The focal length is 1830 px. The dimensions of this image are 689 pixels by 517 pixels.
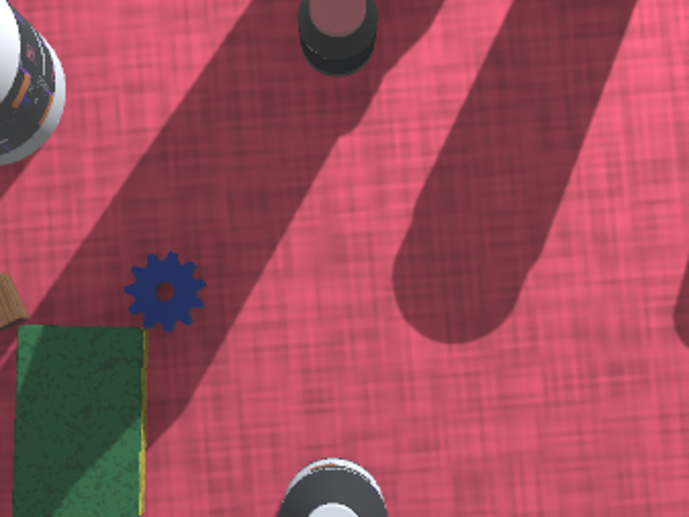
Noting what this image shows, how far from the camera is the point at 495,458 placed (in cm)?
106.2

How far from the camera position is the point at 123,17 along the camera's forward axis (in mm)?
1073

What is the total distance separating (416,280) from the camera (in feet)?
3.498

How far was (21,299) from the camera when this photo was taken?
1065 millimetres

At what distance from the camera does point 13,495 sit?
102.6cm

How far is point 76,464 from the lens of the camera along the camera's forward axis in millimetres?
1026

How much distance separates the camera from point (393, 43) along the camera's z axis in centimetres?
107.3

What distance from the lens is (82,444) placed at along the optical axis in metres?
1.027
